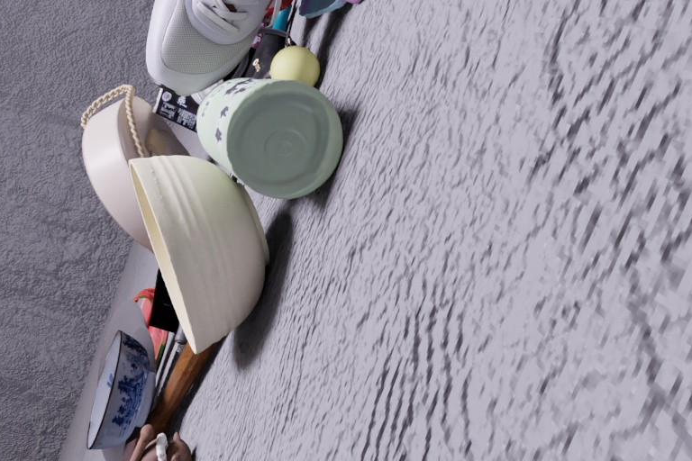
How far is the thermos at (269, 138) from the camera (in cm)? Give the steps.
Edge pixels: (197, 134), (343, 134)
Actual size parallel to the image plane ≈ 11.1 cm
Size in pixels = 343 - 197 = 146 px
Focal length ≈ 830 px
Distance = focal length × actual size / size in pixels = 830 × 11.1 / 146 = 63.1 cm
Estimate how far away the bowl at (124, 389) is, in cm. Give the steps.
Edge pixels: (129, 334), (104, 449)
Actual size parallel to the image plane ≈ 11.3 cm
Size in pixels = √((129 - 104)² + (449 - 334)²) = 118 px
Distance = focal length × actual size / size in pixels = 830 × 11.3 / 118 = 79.5 cm
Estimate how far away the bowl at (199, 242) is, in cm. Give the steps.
Edge pixels: (136, 158), (206, 348)
Actual size parallel to the image plane ≈ 15.2 cm
Size in pixels = √((206 - 136)² + (348 - 158)²) = 202 px
Distance = focal length × actual size / size in pixels = 830 × 15.2 / 202 = 62.5 cm
